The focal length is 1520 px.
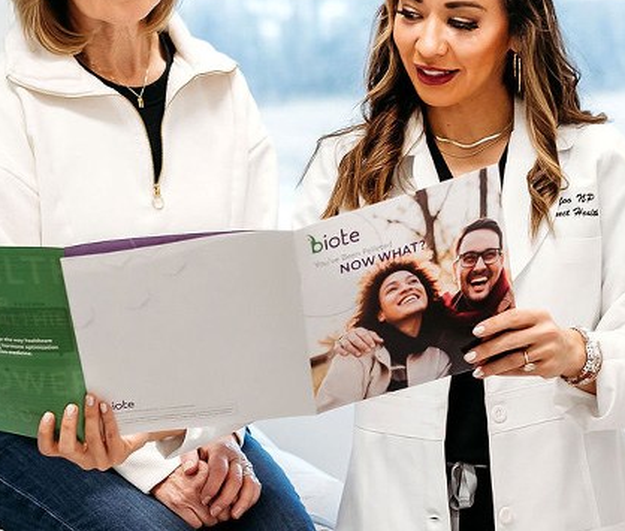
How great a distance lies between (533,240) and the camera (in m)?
1.58

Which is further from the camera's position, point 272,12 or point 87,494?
point 272,12

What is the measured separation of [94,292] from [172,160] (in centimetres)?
42

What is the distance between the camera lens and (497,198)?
4.52 ft

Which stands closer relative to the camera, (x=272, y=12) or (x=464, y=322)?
(x=464, y=322)

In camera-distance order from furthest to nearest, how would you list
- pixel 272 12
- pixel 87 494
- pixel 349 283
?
pixel 272 12
pixel 87 494
pixel 349 283

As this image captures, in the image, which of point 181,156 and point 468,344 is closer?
point 468,344

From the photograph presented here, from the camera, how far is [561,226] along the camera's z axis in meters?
1.58

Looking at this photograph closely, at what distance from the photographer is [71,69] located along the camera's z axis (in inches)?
69.9

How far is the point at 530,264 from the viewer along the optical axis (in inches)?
62.1

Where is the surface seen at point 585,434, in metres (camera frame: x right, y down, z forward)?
(0.28, 0.18, 1.59)

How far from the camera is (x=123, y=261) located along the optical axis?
1415mm

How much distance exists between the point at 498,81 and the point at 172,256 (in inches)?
17.9

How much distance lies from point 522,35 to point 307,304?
1.31ft

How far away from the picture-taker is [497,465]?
1.56 m

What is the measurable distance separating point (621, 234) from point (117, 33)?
66cm

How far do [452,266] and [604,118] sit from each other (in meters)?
0.32

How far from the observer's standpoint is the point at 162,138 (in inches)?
71.0

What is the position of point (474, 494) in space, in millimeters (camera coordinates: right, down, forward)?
(168, 238, 1583)

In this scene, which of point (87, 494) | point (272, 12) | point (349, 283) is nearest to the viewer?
point (349, 283)

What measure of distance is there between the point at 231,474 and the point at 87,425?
24cm

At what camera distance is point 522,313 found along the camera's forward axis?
4.71 ft

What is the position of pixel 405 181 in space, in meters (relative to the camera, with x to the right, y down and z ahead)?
(0.10, -0.09, 1.64)
